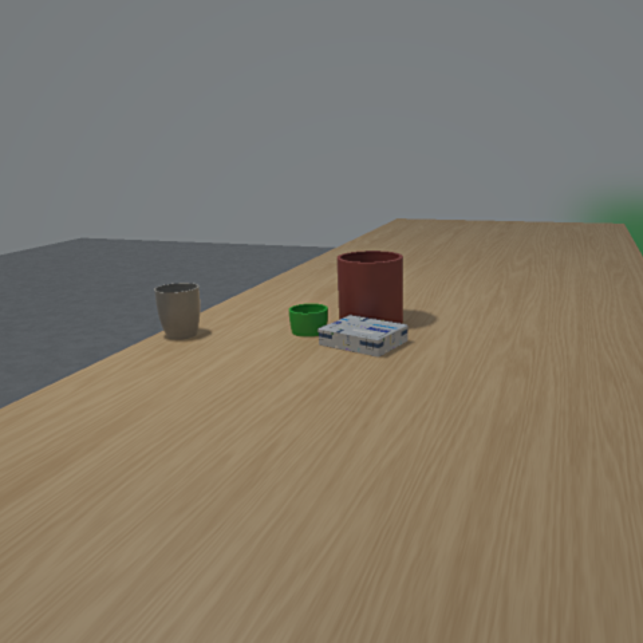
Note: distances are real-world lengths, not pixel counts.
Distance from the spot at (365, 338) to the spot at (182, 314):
220mm
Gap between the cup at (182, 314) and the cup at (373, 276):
167mm
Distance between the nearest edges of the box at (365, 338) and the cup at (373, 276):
6mm
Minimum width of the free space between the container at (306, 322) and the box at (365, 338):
18mm
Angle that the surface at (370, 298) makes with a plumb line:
0 deg
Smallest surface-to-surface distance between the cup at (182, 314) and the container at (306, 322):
106mm
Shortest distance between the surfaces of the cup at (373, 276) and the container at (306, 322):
20mm
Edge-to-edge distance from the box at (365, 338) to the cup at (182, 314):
152mm
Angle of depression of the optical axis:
17 deg
